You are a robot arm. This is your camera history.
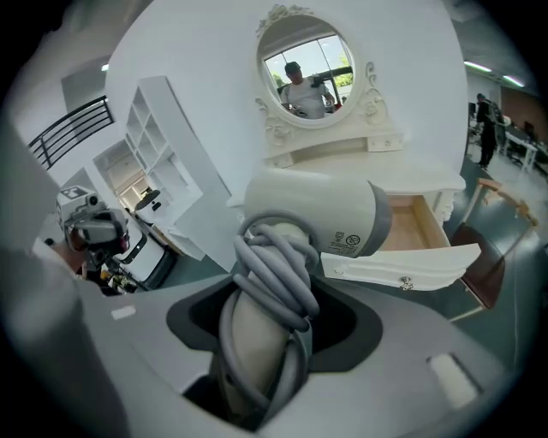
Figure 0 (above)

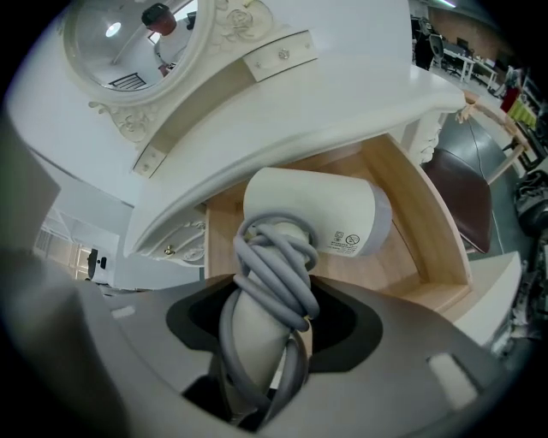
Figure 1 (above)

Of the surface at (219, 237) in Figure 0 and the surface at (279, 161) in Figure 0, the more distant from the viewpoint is the surface at (219, 237) in Figure 0.
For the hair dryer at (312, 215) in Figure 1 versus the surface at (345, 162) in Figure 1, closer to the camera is the hair dryer at (312, 215) in Figure 1.
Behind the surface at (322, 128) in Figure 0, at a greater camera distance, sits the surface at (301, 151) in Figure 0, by 10.1 centimetres.
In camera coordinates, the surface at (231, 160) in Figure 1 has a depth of 15.5 centimetres.
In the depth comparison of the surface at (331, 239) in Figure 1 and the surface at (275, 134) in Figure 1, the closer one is the surface at (331, 239) in Figure 1.
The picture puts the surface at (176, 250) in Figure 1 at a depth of 33.8 centimetres.
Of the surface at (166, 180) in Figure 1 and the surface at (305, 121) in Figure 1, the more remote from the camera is the surface at (166, 180) in Figure 1.
